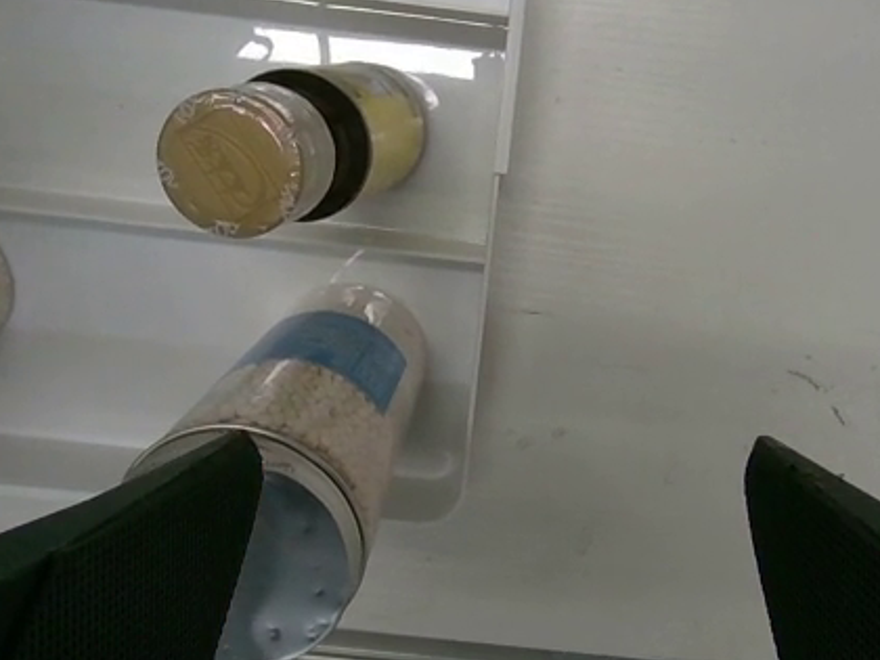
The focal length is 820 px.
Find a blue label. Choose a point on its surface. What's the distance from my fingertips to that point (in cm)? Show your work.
Where the fingertips would meet: pixel (499, 453), depth ≈ 14.9 cm
Blue label: pixel (346, 344), depth ≈ 25.3 cm
Forward = object depth - fingertip depth = 25.3 - 14.9 = 10.4 cm
Right of the fingertips ≈ -5.2 cm
Down from the fingertips ≈ -2.2 cm
Total distance = √(forward² + right² + down²) = √(10.4² + (-5.2)² + (-2.2)²) = 11.8 cm
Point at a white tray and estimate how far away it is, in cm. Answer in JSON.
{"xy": [47, 15], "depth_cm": 28.4}
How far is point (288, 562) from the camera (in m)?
0.182
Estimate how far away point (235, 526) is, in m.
0.139
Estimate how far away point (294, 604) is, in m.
0.186
